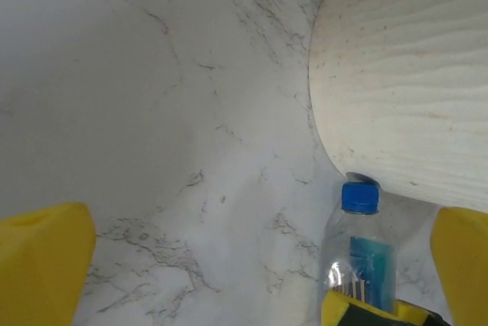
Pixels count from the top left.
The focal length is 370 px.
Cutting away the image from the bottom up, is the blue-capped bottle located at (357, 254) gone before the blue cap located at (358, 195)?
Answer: Yes.
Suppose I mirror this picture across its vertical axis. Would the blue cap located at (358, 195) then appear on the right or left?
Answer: Left.
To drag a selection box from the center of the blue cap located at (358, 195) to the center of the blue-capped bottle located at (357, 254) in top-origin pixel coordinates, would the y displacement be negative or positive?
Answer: Positive.
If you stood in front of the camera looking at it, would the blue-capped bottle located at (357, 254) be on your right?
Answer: No.
